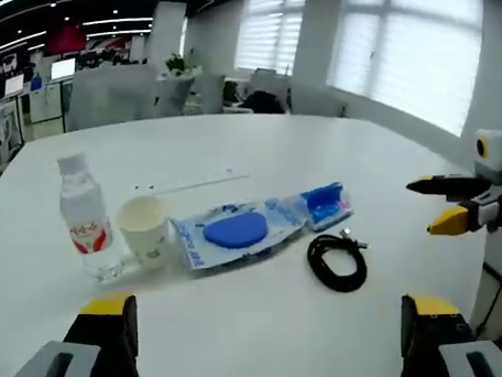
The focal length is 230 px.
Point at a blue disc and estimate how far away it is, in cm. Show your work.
Pixel: (236, 230)
Edges: (210, 241), (266, 222)
Size in the image = sqrt((266 - 210)^2 + (241 - 222)^2) = 59 px
Real size: about 9.8 cm
Distance from the camera = focal length * real size / size in the image = 230 * 9.8 / 59 = 38.2 cm
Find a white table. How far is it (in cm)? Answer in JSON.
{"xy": [269, 349], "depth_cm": 22.0}
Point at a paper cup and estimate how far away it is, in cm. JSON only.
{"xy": [145, 228], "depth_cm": 24.6}
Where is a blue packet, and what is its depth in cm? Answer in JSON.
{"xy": [325, 205], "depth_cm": 47.1}
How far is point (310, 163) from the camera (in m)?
0.648
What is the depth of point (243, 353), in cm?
21.2
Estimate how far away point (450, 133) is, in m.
1.636
